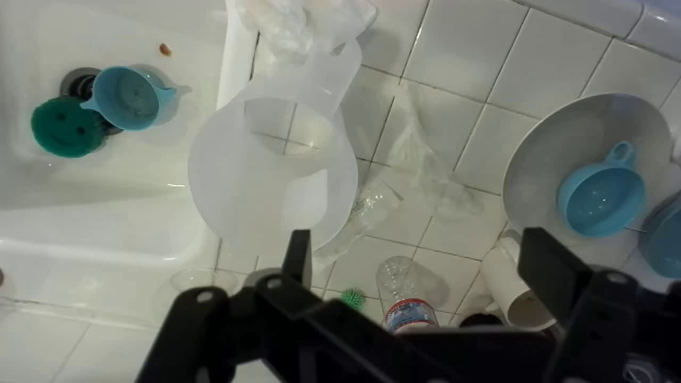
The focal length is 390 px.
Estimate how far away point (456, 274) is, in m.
0.615
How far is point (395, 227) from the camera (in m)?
0.568
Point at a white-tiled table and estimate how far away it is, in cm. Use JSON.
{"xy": [462, 48], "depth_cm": 48.0}
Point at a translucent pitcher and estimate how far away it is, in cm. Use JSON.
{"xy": [272, 176], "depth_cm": 51.8}
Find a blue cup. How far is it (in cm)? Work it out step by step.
Position in the image: (601, 200)
Endpoints: (587, 165), (626, 226)
Size in the image = √((626 − 587)² + (226 − 165)²) = 72 px
Real size ≈ 10.4 cm
Distance from the camera = focal length × real size ÷ size in the image = 390 × 10.4 ÷ 72 = 56.3 cm
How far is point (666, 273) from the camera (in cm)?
60.6
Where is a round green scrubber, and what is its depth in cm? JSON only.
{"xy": [66, 127], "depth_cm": 63.7}
